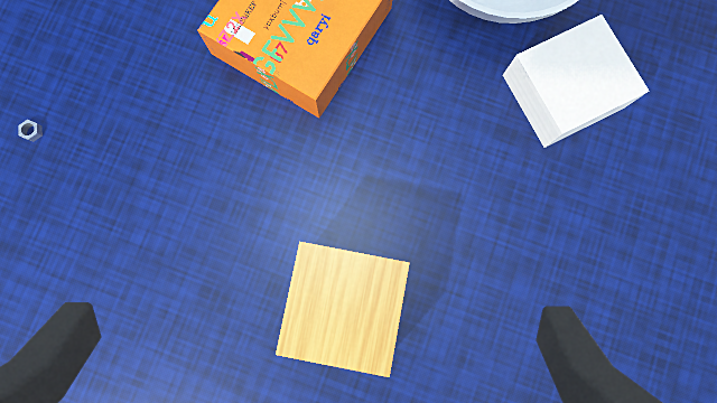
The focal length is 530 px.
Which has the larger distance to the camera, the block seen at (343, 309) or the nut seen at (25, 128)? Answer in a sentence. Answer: My answer is the nut.
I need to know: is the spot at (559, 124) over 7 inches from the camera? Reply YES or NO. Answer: YES
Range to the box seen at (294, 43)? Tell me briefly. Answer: Maybe 10.4 inches.
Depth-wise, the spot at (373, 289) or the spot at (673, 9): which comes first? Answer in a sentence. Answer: Pretty sure it's the spot at (373, 289).
